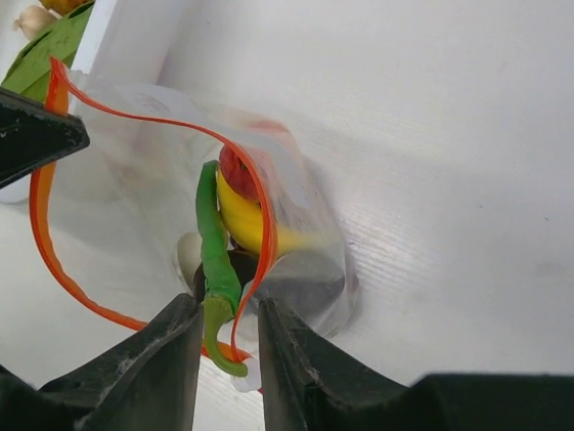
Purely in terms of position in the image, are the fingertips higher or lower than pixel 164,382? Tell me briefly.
The fingertips are higher in the image.

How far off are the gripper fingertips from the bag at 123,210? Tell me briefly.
Something like 0.38 m.

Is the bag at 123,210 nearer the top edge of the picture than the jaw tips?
Yes.

